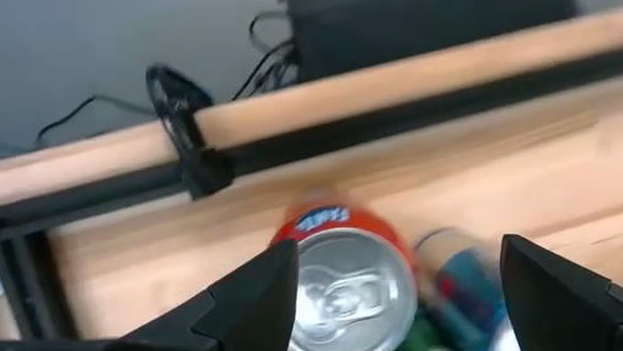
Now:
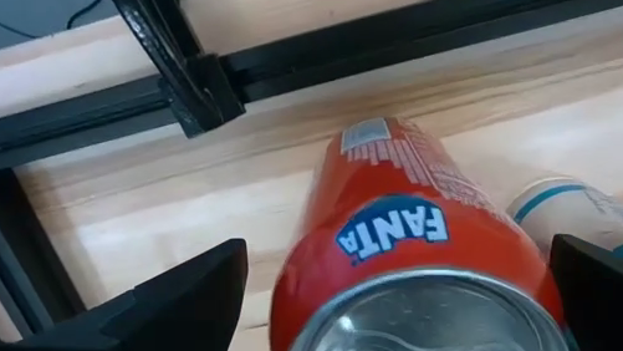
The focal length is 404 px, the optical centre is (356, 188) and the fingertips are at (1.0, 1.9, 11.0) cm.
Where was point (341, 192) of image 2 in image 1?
[302, 214]
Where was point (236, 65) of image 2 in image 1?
[228, 154]
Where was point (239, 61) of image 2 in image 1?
[230, 152]
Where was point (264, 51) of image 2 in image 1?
[246, 146]
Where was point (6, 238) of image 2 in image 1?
[39, 284]
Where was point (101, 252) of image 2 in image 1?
[107, 296]
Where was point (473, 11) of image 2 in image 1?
[375, 121]
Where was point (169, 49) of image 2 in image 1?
[188, 142]
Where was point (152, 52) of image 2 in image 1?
[178, 144]
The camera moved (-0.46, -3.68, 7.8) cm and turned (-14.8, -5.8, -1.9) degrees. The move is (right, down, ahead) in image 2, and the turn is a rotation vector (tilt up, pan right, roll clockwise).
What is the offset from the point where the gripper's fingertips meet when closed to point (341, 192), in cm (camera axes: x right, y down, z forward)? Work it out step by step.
Match in image 1: (302, 214)
Lens distortion: small
Without the rotation = (302, 214) rotated by (14.8, 5.8, 1.9) degrees = (344, 108)
Parallax in y = 108 − 192 = -84 px
Pixels from centre = 108 − 188 = -80 px
Depth = (focal length × move down − pixels from centre × move ahead) / parallax = (404 × (-3.68) − (-80) × 7.8) / (-84) = (-1486.72 − (-624)) / (-84) = -862.72 / (-84) = 10.3 cm
Right of the camera = (x − centre x) × depth / focal length = (341 − 356) × 10.3 / 404 = -0.4 cm
Down from the camera = (y − centre y) × depth / focal length = (192 − 188) × 10.3 / 404 = 0.1 cm
From the fingertips = (right, down, depth) − fingertips = (-0.4, 0.1, 10.3) − (1.0, 1.9, 11.0) = (-1.4, -1.8, -0.7) cm
Would the fingertips close on that exact spot? no
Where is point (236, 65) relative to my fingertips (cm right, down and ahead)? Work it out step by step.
Match in image 1: (228, 154)
Lens distortion: small
Without the rotation = (228, 154) rotated by (14.8, 5.8, 1.9) degrees = (269, 43)
Parallax in x = 269 − 236 = 33 px
Pixels from centre = 269 − 356 = -87 px
Depth = (focal length × move right − pixels from centre × move ahead) / parallax = (404 × (-0.46) − (-87) × 7.8) / 33 = (-185.84 − (-678.6)) / 33 = 492.76 / 33 = 14.9 cm
Right of the camera = (x − centre x) × depth / focal length = (236 − 356) × 14.9 / 404 = -4.4 cm
Down from the camera = (y − centre y) × depth / focal length = (65 − 188) × 14.9 / 404 = -4.5 cm
From the fingertips = (right, down, depth) − fingertips = (-4.4, -4.5, 14.9) − (1.0, 1.9, 11.0) = (-5.4, -6.4, 3.9) cm
Would the fingertips close on that exact spot? no
